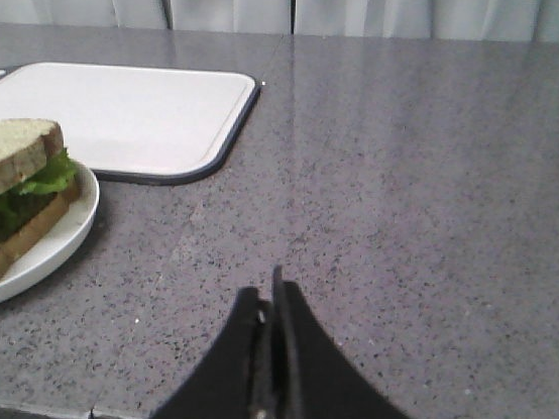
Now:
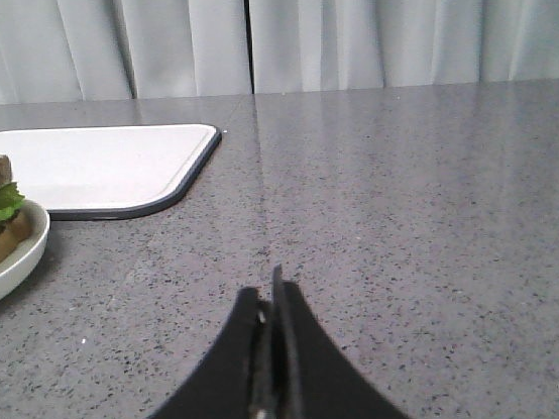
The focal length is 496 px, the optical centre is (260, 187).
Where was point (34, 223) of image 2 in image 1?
[83, 186]
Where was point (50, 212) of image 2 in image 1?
[96, 173]
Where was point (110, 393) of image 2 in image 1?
[163, 379]
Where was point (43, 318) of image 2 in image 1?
[98, 292]
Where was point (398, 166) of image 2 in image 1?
[438, 146]
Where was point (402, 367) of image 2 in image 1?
[428, 382]
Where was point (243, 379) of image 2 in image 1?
on the gripper
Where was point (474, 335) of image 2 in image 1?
[498, 355]
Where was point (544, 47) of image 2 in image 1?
out of view
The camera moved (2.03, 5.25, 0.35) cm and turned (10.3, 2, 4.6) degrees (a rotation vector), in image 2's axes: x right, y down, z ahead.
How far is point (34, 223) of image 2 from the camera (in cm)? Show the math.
Match in image 1: (83, 186)
Lens distortion: small
With the camera's turn undone = (83, 186) rotated by (-10.3, -2, -4.6) degrees = (64, 292)
Disparity in y = 292 - 223 = 69 px
Pixels from centre = 292 - 187 = 105 px
Depth = (focal length · move down - pixels from centre · move ahead) / disparity = (496 · 5.25 - 105 · 0.35) / 69 = (2604 - 36.75) / 69 = 2567.25 / 69 = 37.2 cm
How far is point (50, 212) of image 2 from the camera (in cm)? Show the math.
Match in image 1: (96, 173)
Lens distortion: small
With the camera's turn undone = (96, 173) rotated by (-10.3, -2, -4.6) degrees = (77, 277)
Disparity in y = 277 - 212 = 65 px
Pixels from centre = 277 - 187 = 90 px
Depth = (focal length · move down - pixels from centre · move ahead) / disparity = (496 · 5.25 - 90 · 0.35) / 65 = (2604 - 31.5) / 65 = 2572.5 / 65 = 39.6 cm
